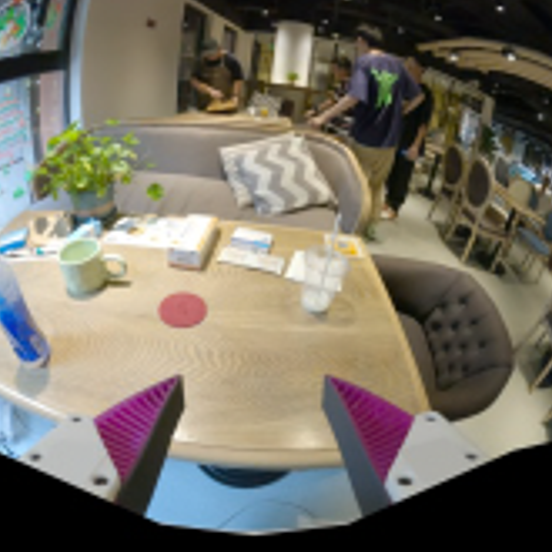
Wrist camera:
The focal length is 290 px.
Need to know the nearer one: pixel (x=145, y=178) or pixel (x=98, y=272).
pixel (x=98, y=272)
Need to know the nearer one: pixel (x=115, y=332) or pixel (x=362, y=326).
pixel (x=115, y=332)
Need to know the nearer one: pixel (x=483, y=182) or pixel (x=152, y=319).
pixel (x=152, y=319)
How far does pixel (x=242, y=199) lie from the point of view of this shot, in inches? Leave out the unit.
55.2
